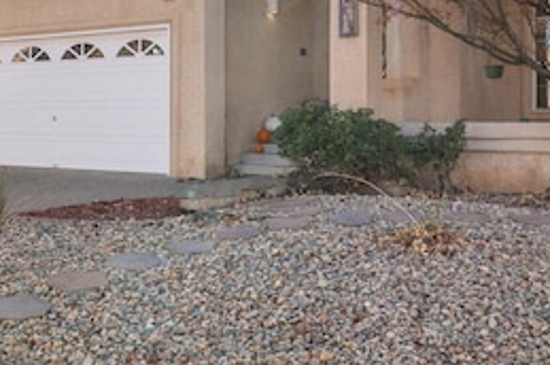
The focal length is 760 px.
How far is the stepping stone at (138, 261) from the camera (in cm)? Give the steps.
Opposite edges: (107, 261), (162, 261)
True size ≈ 36.6 cm
Size in pixels = 162 - 107 = 55 px
Distance from the camera = focal length · true size / size in pixels = 760 · 36.6 / 55 = 505.7 cm
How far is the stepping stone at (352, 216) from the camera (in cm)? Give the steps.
Opposite edges: (330, 217), (375, 217)
True size ≈ 33.6 cm
Size in pixels = 375 - 330 = 45 px
Distance from the camera = focal length · true size / size in pixels = 760 · 33.6 / 45 = 567.5 cm
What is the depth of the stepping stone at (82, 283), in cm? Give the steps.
Opposite edges: (49, 282), (108, 282)
True size ≈ 35.9 cm
Size in pixels = 108 - 49 = 59 px
Distance from the camera = focal length · true size / size in pixels = 760 · 35.9 / 59 = 462.4 cm
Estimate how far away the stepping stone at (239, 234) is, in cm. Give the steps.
Opposite edges: (217, 234), (261, 230)
True size ≈ 32.9 cm
Size in pixels = √((261 - 217)² + (234 - 230)²) = 44 px
Distance from the camera = focal length · true size / size in pixels = 760 · 32.9 / 44 = 568.3 cm
